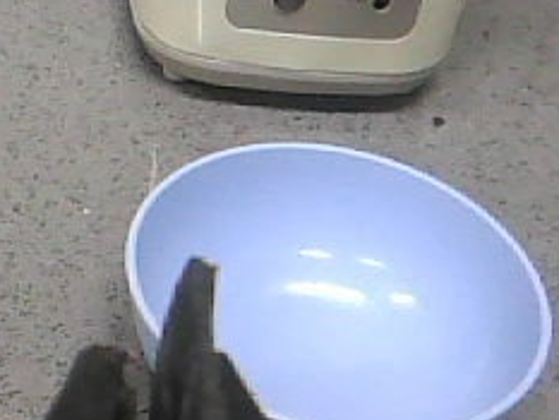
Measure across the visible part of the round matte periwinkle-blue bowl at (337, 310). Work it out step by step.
Real span ≈ 13.5 cm
Edge pixels: (168, 178), (506, 419)
Span in pixels = √((506 − 168)² + (419 − 178)²) = 415 px
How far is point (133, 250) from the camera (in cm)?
37.1
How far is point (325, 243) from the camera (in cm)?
43.4
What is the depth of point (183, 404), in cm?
10.7
